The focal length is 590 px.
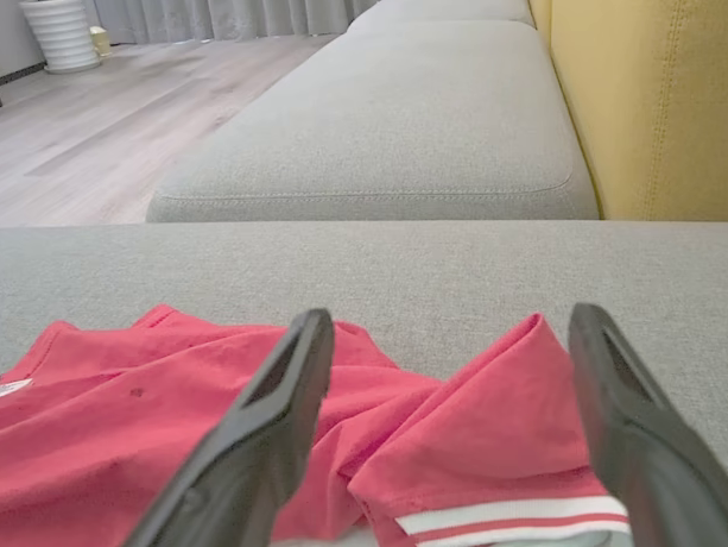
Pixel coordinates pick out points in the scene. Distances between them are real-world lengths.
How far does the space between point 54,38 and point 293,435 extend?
386.9cm

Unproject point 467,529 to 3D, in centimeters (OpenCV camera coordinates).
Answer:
(3.7, 9.3, 20.7)

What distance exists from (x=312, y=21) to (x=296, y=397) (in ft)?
13.30

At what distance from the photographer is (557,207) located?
2.144 ft

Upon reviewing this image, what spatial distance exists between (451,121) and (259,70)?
2.45m

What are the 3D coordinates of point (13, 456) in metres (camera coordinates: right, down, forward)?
(-0.161, 0.085, 0.290)

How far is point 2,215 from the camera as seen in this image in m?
1.68

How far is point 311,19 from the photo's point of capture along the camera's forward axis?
3.79m

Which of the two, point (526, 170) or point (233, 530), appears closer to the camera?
point (233, 530)

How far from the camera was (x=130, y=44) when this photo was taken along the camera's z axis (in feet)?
13.43

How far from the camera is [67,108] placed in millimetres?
2664

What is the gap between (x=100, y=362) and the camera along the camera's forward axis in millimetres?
351

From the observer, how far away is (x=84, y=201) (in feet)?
5.62

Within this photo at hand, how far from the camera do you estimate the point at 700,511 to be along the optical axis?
0.06 metres

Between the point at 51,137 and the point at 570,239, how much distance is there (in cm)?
232.0

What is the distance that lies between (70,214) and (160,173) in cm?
30.6

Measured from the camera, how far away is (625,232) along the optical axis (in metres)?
0.46

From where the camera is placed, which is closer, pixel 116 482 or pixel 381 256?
pixel 116 482

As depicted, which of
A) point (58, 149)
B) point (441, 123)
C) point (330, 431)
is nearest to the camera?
point (330, 431)

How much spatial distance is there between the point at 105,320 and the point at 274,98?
65.1cm

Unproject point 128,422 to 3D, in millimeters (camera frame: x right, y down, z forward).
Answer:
(-110, 71, 293)

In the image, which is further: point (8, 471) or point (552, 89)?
point (552, 89)

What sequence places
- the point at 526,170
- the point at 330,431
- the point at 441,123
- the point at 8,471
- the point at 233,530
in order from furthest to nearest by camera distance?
the point at 441,123 → the point at 526,170 → the point at 8,471 → the point at 330,431 → the point at 233,530
